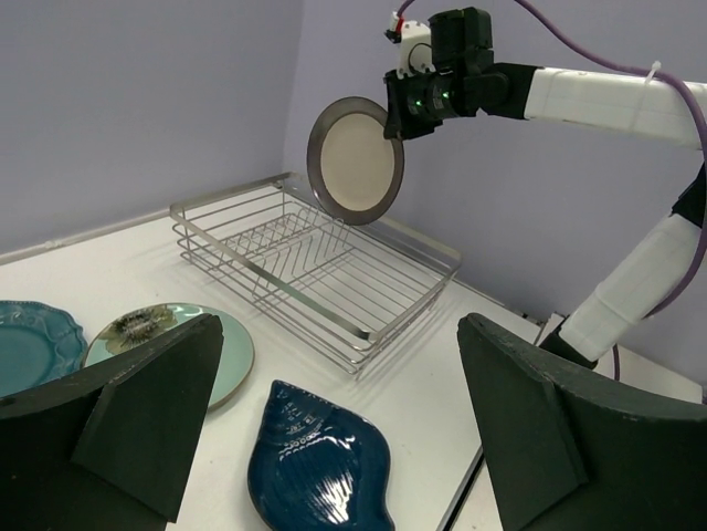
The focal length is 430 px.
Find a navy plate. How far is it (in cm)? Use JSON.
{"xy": [320, 461], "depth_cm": 45.6}
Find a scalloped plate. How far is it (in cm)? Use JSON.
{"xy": [42, 343], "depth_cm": 52.7}
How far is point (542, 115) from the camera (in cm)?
46.6
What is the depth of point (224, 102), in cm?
88.0
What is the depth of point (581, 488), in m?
0.070
